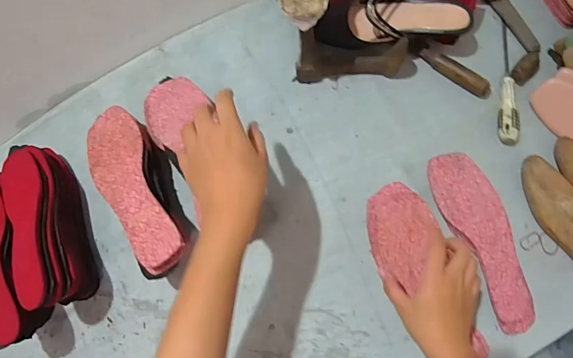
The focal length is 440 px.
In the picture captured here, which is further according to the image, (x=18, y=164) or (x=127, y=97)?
(x=127, y=97)

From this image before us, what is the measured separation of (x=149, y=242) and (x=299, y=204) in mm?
203

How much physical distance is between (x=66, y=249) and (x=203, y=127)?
0.851ft

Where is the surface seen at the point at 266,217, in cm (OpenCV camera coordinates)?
(-2.6, 5.1, 57.7)

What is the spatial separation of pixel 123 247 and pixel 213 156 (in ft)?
0.933

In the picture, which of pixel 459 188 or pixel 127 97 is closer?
pixel 459 188

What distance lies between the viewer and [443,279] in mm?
410

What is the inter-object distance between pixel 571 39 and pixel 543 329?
0.445 m

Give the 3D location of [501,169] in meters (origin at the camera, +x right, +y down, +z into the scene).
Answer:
(0.305, -0.022, 0.572)

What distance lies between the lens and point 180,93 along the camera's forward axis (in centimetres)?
58.6

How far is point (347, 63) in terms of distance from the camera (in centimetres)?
60.9

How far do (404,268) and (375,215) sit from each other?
0.076 m

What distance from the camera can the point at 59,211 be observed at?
52.4cm

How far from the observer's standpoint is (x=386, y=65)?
605 mm

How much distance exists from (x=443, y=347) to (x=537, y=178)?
11.70 inches

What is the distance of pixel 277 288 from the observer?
549mm

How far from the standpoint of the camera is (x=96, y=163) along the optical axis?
540 millimetres

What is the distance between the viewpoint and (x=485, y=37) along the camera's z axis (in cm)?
63.6

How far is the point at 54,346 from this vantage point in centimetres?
55.6

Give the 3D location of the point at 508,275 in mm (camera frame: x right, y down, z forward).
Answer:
(290, 119, 506)
